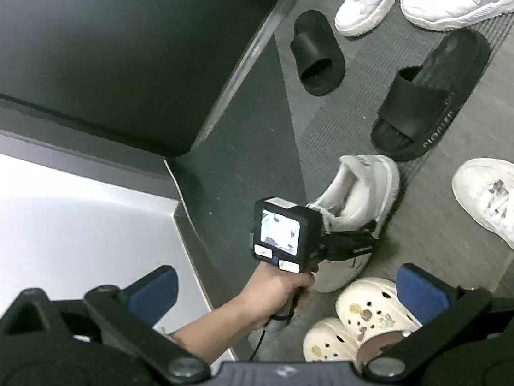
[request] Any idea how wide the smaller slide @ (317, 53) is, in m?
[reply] 0.112m
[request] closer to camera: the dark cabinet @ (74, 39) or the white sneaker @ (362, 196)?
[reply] the white sneaker
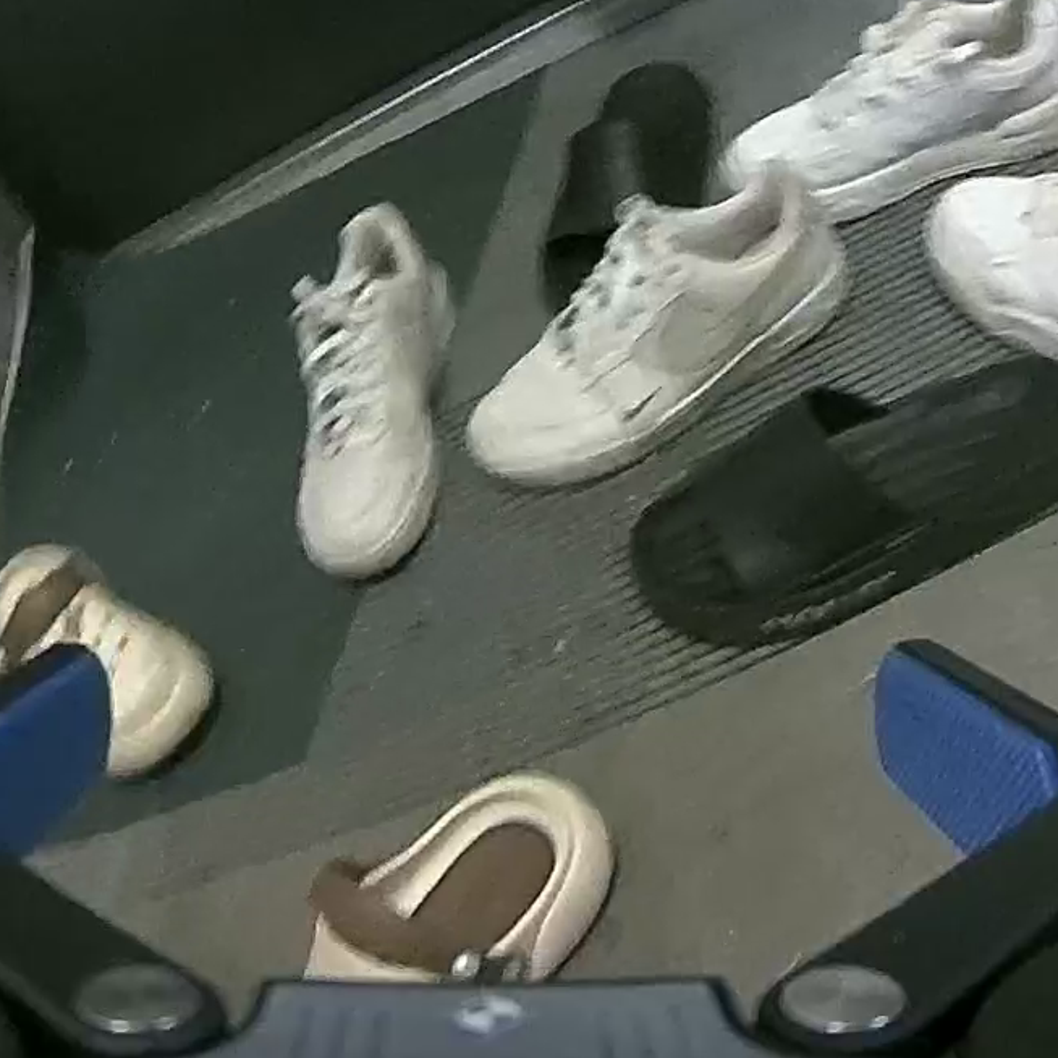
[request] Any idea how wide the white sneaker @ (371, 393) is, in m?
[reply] 0.095m
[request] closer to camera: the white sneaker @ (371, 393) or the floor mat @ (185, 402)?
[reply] the white sneaker
